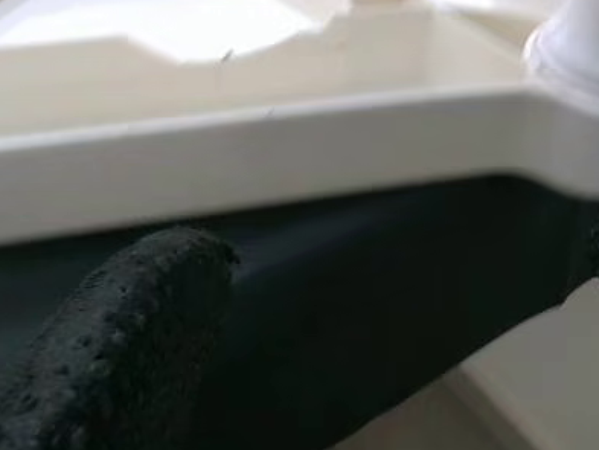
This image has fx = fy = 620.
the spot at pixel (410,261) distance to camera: 187 millimetres.
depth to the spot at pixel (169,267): 82 millimetres.
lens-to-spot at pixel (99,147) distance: 151 millimetres.
